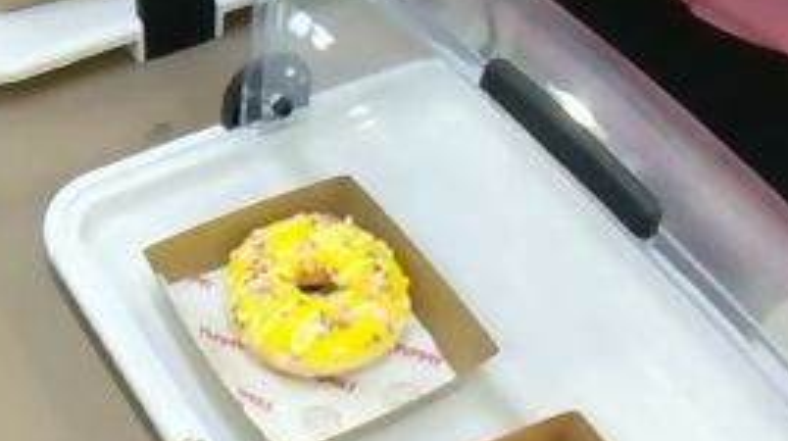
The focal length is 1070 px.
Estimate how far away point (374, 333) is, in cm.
52.3
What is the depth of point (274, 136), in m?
0.61
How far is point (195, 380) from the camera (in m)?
0.52
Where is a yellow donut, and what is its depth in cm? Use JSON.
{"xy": [313, 286], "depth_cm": 54.8}
